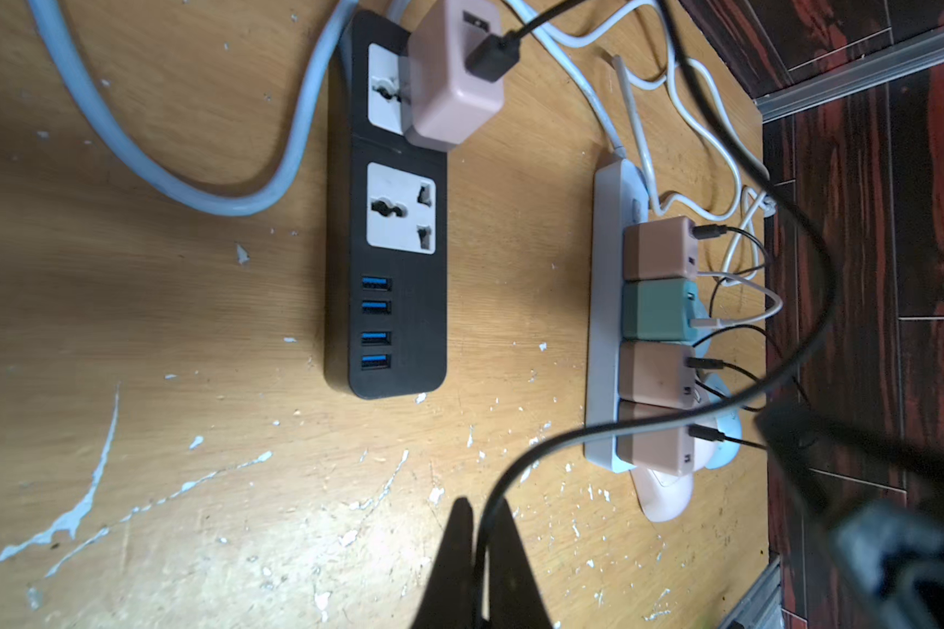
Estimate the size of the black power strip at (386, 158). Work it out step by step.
Actual span ≈ 15.6 cm
Endpoints: (385, 396), (387, 20)
Apparent span = √((387 − 385)² + (396 − 20)²) = 376 px
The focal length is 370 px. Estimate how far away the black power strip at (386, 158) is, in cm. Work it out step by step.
Distance from the camera = focal length × actual span / apparent span = 370 × 15.6 / 376 = 15.4 cm
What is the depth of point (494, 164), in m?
0.24
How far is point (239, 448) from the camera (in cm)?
15.1
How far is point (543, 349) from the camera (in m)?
0.27
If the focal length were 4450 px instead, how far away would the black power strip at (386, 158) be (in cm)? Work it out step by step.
Distance from the camera = focal length × actual span / apparent span = 4450 × 15.6 / 376 = 184.6 cm
